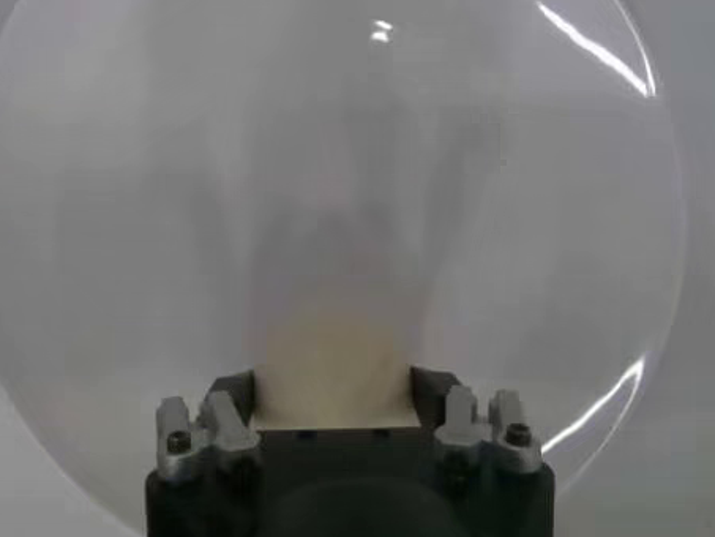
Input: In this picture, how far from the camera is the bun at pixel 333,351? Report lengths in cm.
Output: around 23.1 centimeters
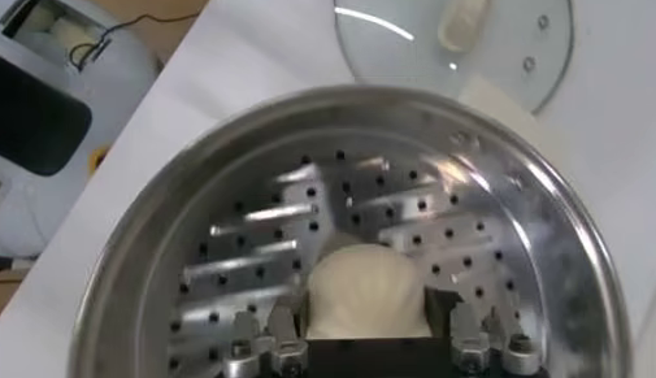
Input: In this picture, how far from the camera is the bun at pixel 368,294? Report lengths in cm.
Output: around 22.1 centimeters
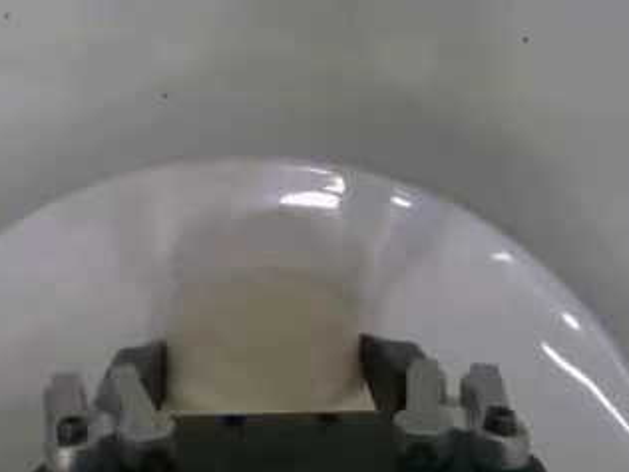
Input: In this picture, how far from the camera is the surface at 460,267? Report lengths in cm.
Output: around 24.2 centimeters
